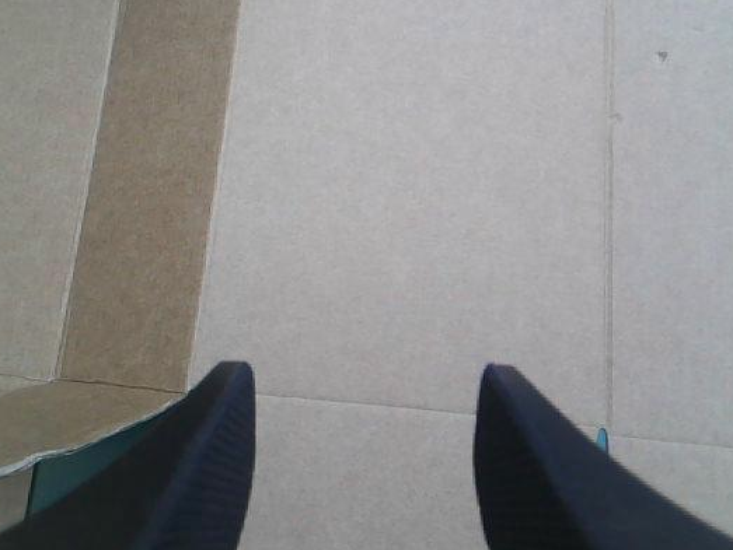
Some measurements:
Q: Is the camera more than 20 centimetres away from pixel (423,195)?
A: Yes.
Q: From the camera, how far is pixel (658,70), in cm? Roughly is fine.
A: Approximately 34 centimetres.
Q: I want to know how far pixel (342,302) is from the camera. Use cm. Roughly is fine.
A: Approximately 34 centimetres.
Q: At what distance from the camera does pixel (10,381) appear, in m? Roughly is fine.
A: Approximately 0.35 metres.
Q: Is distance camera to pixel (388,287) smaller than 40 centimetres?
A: Yes.
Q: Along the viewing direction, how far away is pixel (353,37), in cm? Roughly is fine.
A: Approximately 36 centimetres.
